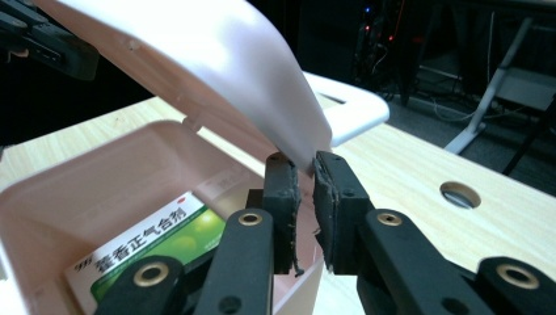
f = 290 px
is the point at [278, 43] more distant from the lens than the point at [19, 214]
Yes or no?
No.
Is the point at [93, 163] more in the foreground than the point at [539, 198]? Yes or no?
Yes.
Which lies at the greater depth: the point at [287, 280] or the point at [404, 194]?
The point at [404, 194], it's more distant.
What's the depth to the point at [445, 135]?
The point at [445, 135] sits about 154.6 cm away.
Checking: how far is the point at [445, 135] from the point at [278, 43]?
Just about 172.9 cm.
